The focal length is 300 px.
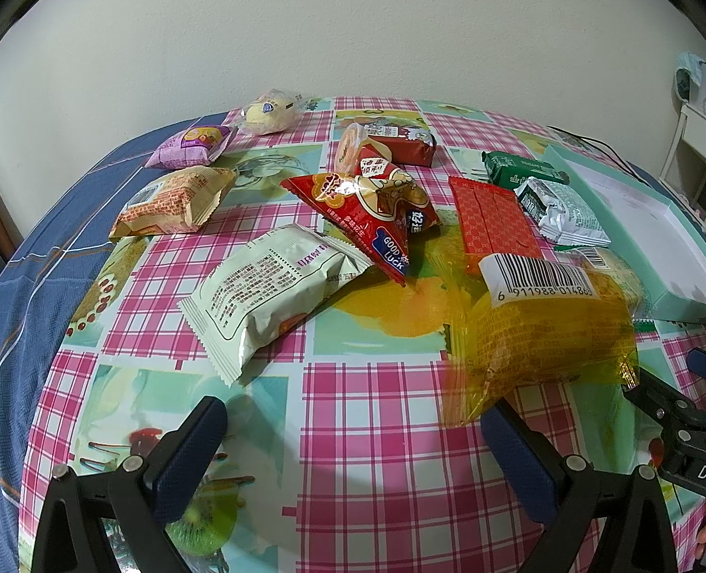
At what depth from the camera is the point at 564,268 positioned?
3.85 inches

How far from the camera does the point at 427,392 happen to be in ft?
0.370

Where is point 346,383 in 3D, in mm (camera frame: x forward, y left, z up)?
(116, 3, -39)

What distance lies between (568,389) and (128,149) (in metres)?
0.651

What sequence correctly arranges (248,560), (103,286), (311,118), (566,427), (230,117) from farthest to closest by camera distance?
1. (230,117)
2. (311,118)
3. (103,286)
4. (566,427)
5. (248,560)

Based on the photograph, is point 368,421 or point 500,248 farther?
point 500,248

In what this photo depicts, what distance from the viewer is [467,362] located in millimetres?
106

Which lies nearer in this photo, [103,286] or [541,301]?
[541,301]

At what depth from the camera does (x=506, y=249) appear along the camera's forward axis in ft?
0.513

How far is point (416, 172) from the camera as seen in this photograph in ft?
0.798

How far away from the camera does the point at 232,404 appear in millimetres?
108

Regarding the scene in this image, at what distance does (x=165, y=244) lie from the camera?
180 millimetres

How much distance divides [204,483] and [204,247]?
0.463 feet

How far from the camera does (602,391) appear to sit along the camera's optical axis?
10.6 centimetres

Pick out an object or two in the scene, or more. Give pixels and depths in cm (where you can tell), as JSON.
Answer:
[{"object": "flat red bar", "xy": [495, 222], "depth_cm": 17.7}, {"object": "yellow clear pack", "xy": [543, 339]}, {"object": "red peanut pack", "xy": [373, 208], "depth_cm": 13.3}, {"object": "pale green pack", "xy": [271, 290], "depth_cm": 12.4}]

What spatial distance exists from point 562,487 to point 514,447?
2.5 cm

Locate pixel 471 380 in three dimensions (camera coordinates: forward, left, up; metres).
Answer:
(0.103, -0.045, -0.035)

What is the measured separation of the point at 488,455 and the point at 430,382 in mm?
40
